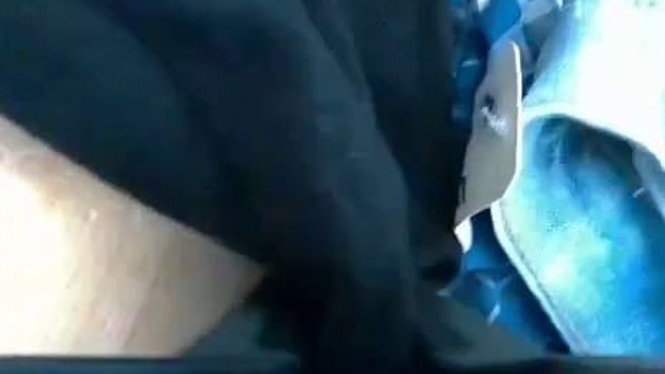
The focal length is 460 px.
Operator: Next, the distance between point (x=441, y=104) and point (x=247, y=93). Measure in millimeters.
Robot: 59 mm.
Operator: Say which is more distant from the camera: point (x=247, y=93) or point (x=455, y=164).
Robot: Point (x=455, y=164).
Operator: Looking at this photo, would you say point (x=174, y=351) is nearer to the camera than point (x=441, y=104)? True or false?
Robot: True.
Operator: How far back from the lens is point (x=456, y=103) in millimeters?
Robot: 133 mm.
